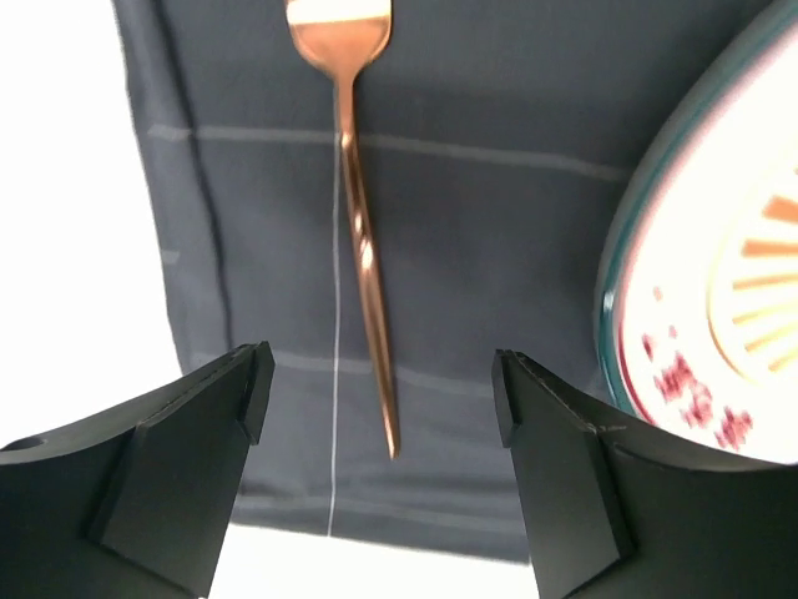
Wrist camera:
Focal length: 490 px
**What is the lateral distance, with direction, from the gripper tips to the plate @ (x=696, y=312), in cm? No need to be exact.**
10 right

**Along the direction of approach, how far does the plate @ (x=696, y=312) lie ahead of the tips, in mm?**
16

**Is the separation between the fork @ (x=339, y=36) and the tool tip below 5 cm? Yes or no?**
No

